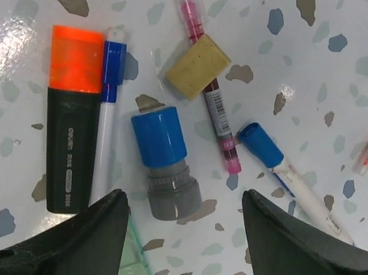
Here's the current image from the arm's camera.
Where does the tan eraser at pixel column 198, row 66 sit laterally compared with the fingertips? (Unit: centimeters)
right 0.8
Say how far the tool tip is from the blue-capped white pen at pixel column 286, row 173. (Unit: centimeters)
9.9
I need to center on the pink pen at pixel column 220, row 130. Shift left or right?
right
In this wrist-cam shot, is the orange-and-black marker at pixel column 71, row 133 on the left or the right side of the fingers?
left
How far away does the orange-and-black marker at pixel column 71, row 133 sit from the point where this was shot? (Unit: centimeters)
17.6
